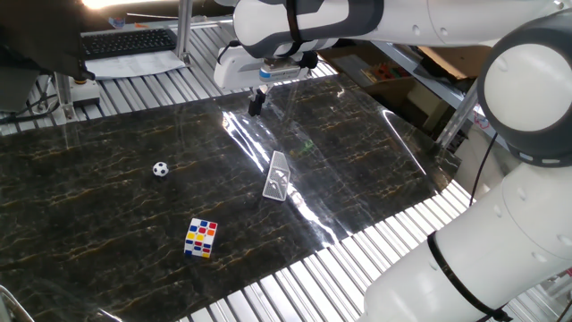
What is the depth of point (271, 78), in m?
0.80
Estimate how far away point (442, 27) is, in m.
0.42
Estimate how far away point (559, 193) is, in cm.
36.2
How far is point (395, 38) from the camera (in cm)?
46.6
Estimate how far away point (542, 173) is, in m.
0.38
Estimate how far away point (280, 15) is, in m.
0.53
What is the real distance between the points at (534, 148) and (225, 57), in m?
0.53
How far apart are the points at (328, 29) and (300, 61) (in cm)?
33.1
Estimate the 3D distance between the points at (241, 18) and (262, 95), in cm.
27.1
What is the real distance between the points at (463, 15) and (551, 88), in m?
0.14
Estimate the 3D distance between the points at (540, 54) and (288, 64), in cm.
55.2
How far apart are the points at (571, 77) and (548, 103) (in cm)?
2.2
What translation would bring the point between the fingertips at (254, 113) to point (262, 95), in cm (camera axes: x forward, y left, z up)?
-3.9, -2.0, 3.2
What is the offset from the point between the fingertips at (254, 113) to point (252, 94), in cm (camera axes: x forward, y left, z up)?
-4.5, 0.0, 3.3
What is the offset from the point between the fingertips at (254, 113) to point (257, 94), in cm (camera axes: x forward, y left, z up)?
-4.6, -1.1, 3.3
